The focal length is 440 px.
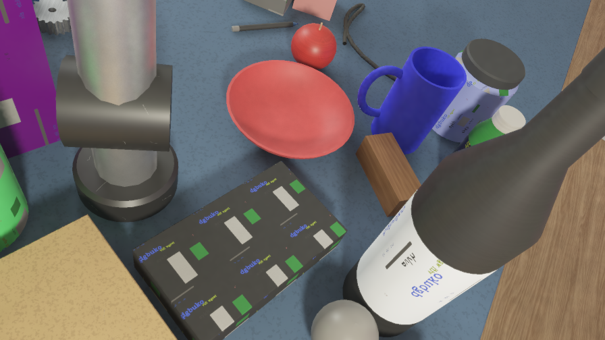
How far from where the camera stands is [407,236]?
0.310m

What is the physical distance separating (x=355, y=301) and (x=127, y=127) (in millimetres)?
241

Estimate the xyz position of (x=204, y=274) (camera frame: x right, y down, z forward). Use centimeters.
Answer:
(-8.0, 8.5, 36.2)

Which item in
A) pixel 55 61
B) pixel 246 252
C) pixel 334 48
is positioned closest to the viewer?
pixel 246 252

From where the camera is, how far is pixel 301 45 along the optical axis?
0.562 meters

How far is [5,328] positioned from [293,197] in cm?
24.4

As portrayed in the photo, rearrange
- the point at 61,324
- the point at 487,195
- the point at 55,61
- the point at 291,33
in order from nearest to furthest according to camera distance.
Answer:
1. the point at 487,195
2. the point at 61,324
3. the point at 55,61
4. the point at 291,33

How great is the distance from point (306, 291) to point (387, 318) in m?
0.081

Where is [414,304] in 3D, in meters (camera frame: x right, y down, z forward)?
(0.087, 0.104, 0.342)

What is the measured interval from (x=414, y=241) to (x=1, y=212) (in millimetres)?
308

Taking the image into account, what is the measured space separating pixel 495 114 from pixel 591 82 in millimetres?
271

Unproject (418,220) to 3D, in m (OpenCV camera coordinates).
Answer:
(0.078, 0.034, 0.296)

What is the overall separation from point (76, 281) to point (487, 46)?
497 mm

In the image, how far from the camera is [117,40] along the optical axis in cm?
28.1

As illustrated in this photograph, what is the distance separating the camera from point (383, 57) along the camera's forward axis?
65.8 cm

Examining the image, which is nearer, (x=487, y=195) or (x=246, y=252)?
(x=487, y=195)

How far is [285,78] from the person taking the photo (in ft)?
1.818

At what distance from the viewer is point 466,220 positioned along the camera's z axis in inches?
10.32

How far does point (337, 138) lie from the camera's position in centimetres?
51.3

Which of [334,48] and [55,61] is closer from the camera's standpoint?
[55,61]

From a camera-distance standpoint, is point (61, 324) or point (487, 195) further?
point (61, 324)

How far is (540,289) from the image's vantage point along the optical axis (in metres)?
1.399

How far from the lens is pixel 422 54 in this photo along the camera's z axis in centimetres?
50.3
